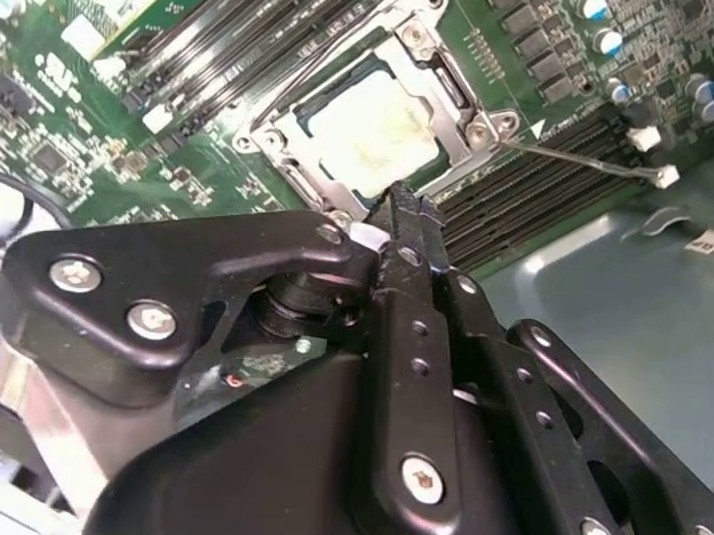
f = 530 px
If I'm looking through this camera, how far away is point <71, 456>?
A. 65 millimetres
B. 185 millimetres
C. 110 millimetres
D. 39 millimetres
A
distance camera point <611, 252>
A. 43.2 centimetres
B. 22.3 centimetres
B
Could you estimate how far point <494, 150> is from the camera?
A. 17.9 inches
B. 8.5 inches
B
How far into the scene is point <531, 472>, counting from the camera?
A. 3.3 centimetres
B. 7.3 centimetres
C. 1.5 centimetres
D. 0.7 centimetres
B
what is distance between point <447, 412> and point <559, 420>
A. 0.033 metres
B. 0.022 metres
B
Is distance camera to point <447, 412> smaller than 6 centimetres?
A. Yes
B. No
B
